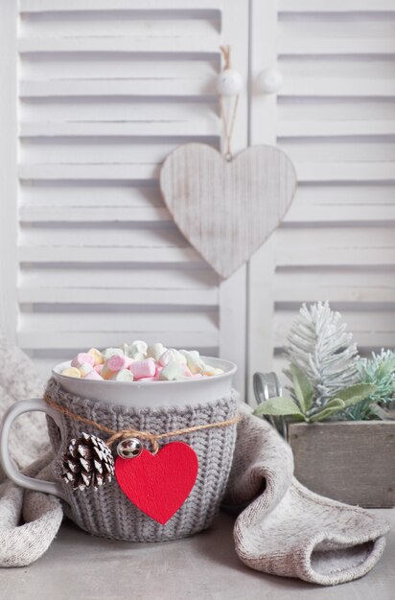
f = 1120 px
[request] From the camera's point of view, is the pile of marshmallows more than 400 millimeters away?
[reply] yes
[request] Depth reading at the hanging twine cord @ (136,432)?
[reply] approximately 651 millimeters
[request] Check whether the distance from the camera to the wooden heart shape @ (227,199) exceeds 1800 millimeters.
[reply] no
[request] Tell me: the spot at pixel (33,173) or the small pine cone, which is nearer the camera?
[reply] the small pine cone
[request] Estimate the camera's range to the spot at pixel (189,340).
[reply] approximately 914 millimeters
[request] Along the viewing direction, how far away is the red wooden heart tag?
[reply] approximately 653 millimeters
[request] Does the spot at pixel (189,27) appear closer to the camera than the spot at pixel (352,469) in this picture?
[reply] no
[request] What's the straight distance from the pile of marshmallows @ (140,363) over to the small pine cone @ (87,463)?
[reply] approximately 68 millimeters
